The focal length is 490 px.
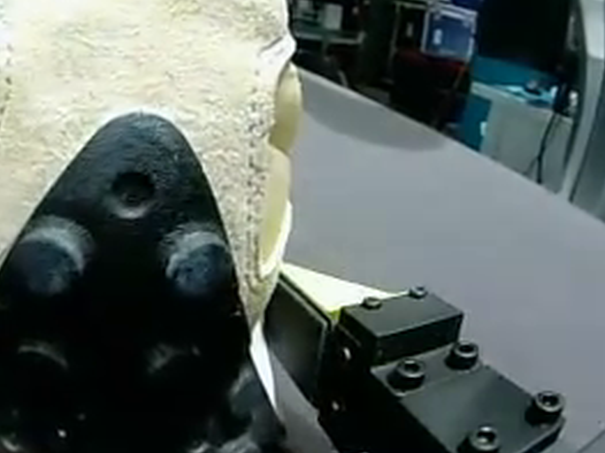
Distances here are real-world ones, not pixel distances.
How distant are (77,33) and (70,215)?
0.027 meters

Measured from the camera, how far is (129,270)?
0.202 feet

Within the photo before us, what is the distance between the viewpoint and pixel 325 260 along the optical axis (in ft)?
0.707

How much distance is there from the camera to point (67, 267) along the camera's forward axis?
0.190ft

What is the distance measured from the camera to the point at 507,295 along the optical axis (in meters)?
0.219

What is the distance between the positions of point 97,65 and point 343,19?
3.050 meters

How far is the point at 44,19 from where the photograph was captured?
0.059 meters

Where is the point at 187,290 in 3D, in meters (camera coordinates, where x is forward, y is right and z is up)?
(0.065, -0.015, -0.009)

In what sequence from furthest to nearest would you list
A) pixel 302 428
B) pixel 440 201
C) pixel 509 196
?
pixel 509 196
pixel 440 201
pixel 302 428

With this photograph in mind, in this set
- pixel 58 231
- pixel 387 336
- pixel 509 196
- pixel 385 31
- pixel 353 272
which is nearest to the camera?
pixel 58 231

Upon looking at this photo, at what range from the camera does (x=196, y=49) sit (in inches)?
2.61

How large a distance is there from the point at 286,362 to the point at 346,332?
3.1 centimetres

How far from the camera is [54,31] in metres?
0.059

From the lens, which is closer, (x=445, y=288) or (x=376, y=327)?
(x=376, y=327)

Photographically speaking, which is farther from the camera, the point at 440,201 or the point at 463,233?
the point at 440,201

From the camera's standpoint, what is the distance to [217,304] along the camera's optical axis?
69mm

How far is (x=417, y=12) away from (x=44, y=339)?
5.074 metres

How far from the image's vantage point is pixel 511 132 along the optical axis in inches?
45.51

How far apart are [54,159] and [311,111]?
0.410 metres

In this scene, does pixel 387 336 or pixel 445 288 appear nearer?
pixel 387 336

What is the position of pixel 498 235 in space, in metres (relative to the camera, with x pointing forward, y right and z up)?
(0.280, 0.120, -0.012)

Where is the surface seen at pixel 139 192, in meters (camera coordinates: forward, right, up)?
(0.061, -0.021, 0.004)
